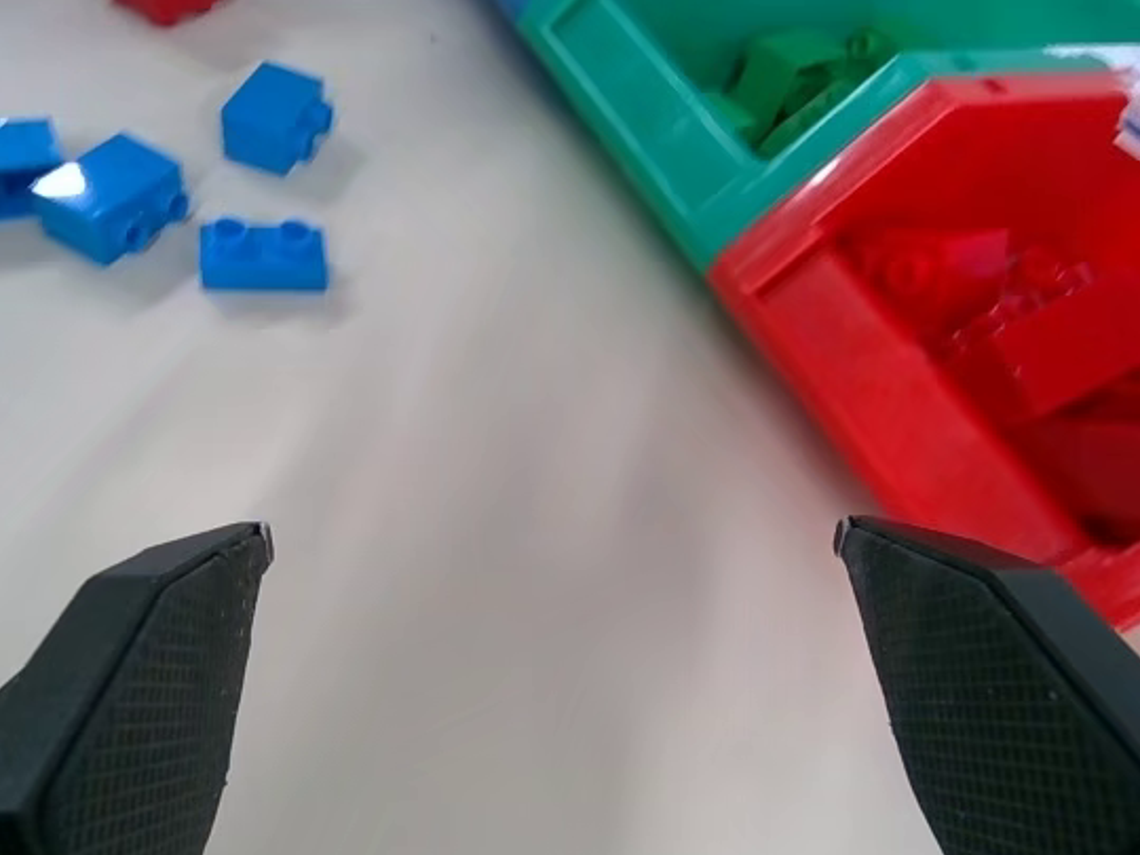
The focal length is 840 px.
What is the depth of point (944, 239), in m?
0.203
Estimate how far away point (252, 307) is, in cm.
21.7
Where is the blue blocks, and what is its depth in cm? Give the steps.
Pixel: (267, 256)
Edge pixels: (198, 253), (325, 256)
Apparent span = sqrt((325 - 198)^2 + (256 - 253)^2) = 127 px
Real span ≈ 3.1 cm
Distance = focal length * real span / apparent span = 840 * 3.1 / 127 = 20.5 cm
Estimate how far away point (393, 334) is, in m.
0.222
